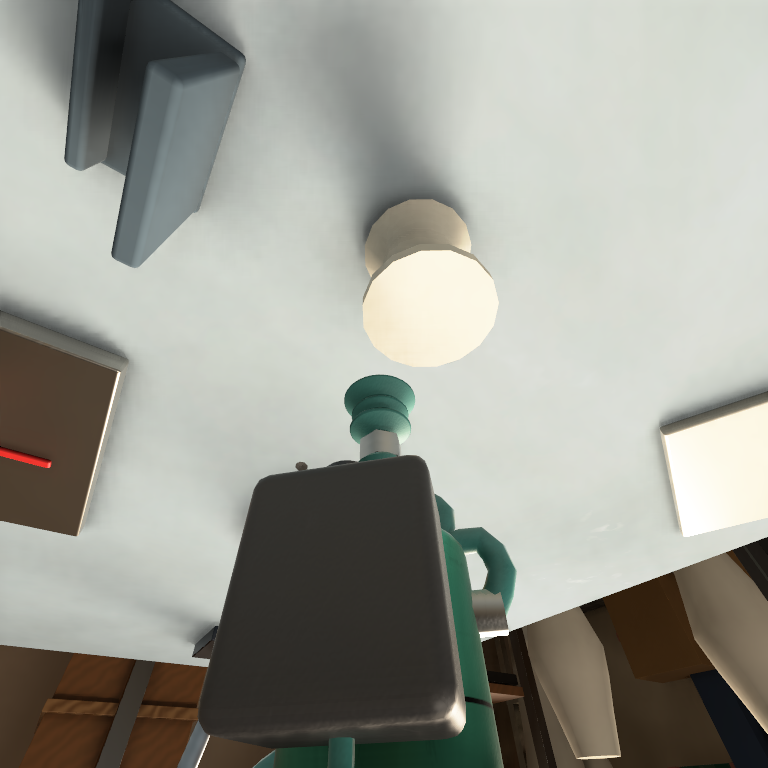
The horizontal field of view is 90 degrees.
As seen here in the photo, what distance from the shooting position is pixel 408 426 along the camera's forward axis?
12.4cm

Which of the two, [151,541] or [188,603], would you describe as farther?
[188,603]

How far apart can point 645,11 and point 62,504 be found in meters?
0.43

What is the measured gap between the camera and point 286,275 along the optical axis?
0.18 meters

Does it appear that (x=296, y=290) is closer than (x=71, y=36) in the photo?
No

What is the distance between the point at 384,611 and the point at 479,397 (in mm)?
203

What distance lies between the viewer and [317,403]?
0.24m

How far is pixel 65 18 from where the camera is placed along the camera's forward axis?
0.12 m

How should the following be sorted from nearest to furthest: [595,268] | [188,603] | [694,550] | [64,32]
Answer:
[64,32] → [595,268] → [694,550] → [188,603]

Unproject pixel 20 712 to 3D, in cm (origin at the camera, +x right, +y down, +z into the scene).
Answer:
(-138.6, 125.3, 146.7)

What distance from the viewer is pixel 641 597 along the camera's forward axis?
2.33 meters

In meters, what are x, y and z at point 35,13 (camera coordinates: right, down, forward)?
(-0.110, -0.117, 0.122)

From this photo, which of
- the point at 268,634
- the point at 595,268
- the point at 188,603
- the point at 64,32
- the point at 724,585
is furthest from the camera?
the point at 724,585

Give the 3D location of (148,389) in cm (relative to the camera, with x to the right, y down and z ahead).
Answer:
(-14.2, 0.3, 23.1)

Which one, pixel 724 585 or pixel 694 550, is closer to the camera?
pixel 694 550

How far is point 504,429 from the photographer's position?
264 millimetres

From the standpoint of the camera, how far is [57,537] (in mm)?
352

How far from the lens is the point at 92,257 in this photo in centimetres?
17.6

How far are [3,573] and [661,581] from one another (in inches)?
116.64

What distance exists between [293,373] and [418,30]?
0.529 feet

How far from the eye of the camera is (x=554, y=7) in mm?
124

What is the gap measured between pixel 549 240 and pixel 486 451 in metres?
0.15

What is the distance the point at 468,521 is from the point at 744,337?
0.24 metres
